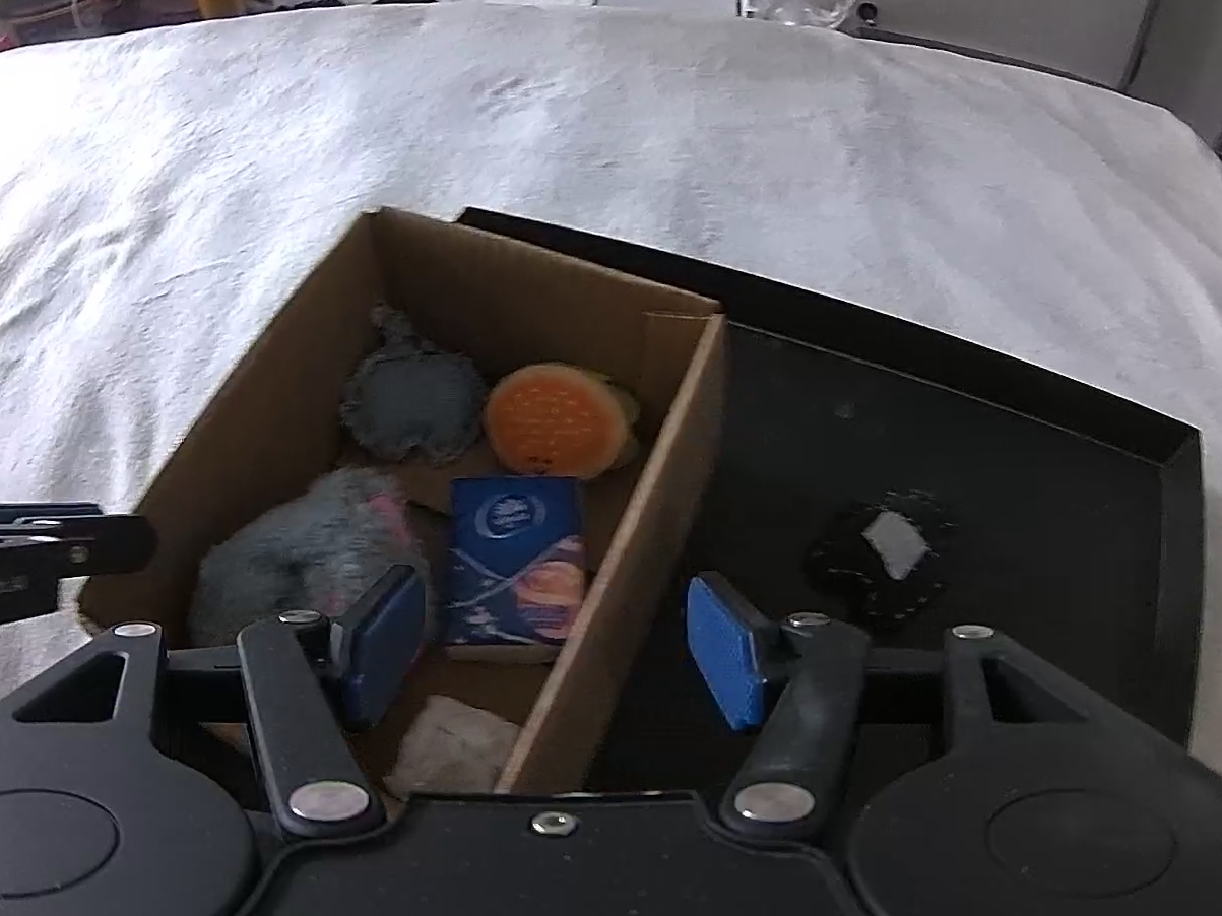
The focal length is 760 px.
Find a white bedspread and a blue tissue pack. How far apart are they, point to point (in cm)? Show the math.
White bedspread: pixel (34, 255), depth ≈ 46.2 cm
Blue tissue pack: pixel (519, 530), depth ≈ 26.4 cm
Offset in the image plane ≈ 40.6 cm
Depth offset = 46.2 − 26.4 = 19.8 cm
Total distance = √(offset in the image plane² + depth offset²) = √(40.6² + 19.8²) = 45.2 cm
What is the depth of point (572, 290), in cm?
26.4
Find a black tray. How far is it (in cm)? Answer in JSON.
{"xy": [1072, 494], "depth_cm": 28.3}
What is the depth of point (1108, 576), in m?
0.26
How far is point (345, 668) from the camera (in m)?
0.10
